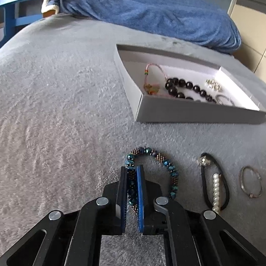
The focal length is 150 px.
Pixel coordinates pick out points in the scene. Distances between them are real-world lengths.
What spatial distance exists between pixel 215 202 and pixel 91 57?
32.2 centimetres

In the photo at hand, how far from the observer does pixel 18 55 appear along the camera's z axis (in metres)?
0.234

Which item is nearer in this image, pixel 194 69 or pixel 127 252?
pixel 127 252

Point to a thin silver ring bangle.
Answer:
(250, 181)

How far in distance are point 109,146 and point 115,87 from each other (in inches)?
4.21

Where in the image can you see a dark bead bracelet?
[185,88]

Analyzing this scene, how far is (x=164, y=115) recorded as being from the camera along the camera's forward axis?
0.559ft

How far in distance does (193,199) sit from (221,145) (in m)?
0.095

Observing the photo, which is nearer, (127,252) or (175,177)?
(127,252)

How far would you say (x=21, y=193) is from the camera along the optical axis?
0.091 meters

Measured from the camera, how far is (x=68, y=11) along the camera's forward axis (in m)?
0.638

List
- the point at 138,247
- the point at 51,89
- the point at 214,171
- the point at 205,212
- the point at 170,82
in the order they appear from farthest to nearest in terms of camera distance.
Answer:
1. the point at 170,82
2. the point at 51,89
3. the point at 214,171
4. the point at 138,247
5. the point at 205,212

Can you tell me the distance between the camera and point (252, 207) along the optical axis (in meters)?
0.119

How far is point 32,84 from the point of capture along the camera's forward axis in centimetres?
18.4

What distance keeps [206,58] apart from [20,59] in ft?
2.130

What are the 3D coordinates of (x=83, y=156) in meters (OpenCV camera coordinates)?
(-0.044, 0.021, 0.130)

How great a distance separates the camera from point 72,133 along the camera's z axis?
0.476 ft

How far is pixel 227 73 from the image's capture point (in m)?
0.332

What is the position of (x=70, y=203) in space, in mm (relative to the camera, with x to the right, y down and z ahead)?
(-46, 52, 99)
